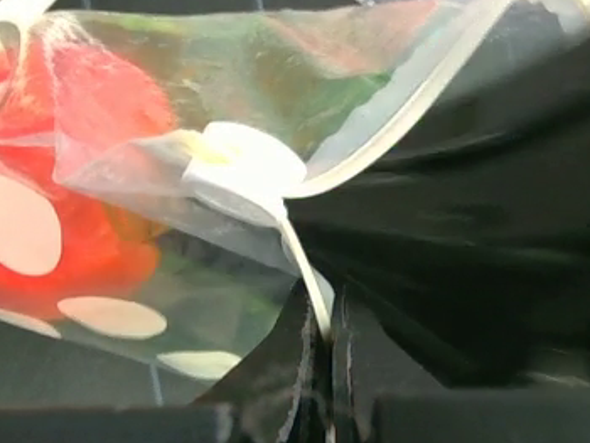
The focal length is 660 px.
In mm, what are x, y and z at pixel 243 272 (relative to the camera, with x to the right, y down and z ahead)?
(-11, 11, 149)

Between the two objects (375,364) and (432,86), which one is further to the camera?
(432,86)

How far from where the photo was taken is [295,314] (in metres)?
0.118

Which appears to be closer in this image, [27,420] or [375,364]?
[27,420]

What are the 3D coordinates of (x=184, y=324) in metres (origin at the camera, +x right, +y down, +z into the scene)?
(-0.029, 0.027, 0.177)

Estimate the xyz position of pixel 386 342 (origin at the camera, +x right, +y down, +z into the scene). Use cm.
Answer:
(1.4, 1.9, 10.2)

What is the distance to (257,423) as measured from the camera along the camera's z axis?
7.3 cm

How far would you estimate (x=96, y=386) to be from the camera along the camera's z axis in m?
0.336

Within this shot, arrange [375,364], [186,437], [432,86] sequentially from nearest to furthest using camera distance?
[186,437], [375,364], [432,86]

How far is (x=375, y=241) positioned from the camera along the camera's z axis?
125mm

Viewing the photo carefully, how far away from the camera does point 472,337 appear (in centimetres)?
12.6

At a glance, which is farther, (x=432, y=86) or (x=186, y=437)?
(x=432, y=86)

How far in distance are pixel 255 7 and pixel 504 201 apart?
12.76 inches

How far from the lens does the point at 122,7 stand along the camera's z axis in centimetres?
36.9

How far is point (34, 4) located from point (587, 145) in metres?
0.225

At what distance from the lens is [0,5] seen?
256 millimetres

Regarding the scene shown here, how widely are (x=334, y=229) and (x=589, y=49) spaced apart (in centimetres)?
5.8

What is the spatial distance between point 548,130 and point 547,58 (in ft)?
0.058

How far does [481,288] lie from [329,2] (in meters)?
0.352

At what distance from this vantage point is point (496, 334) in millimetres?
122

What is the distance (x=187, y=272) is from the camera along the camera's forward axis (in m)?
0.156

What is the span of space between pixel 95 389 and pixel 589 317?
279 millimetres

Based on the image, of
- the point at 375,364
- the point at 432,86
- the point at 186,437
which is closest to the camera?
the point at 186,437
